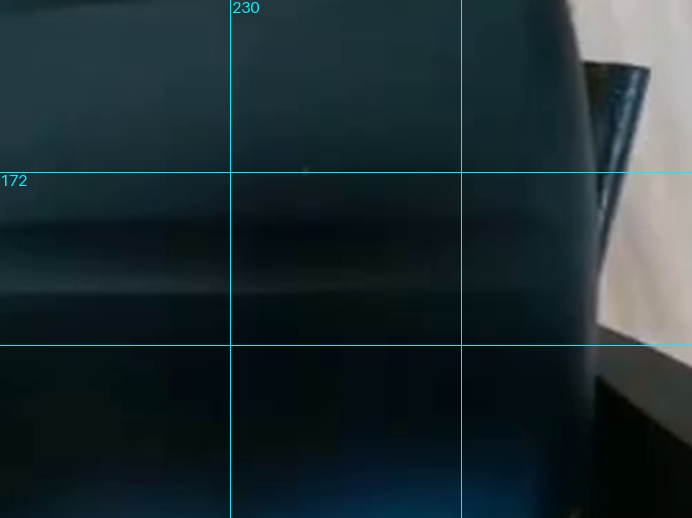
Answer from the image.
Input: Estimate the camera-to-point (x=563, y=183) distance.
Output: Around 6.7 cm.
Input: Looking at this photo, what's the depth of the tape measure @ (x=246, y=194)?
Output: 6.4 cm, roughly.
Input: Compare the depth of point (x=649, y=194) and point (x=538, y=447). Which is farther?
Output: I'd go with point (x=649, y=194).
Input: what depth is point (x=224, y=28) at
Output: 6.3 cm or so.
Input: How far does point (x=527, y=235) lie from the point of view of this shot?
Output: The camera is 6.6 cm from point (x=527, y=235).
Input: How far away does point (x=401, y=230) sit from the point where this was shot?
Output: 6.5 cm.
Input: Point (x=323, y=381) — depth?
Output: 6.5 cm, roughly.
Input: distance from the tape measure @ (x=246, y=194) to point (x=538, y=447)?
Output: Best guess: 2.7 cm.
